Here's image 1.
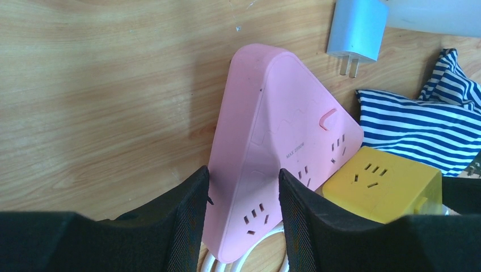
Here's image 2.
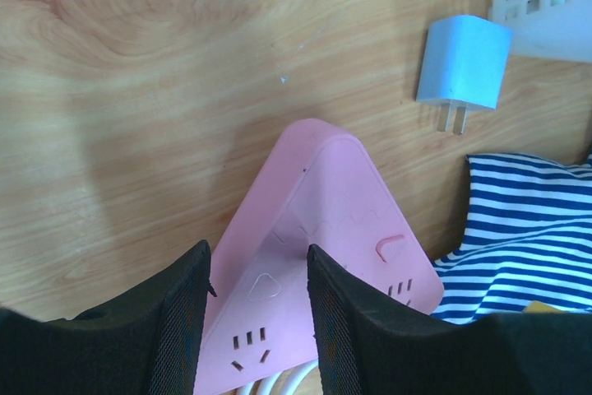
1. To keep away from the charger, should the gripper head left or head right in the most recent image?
left
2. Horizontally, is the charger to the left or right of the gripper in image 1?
right
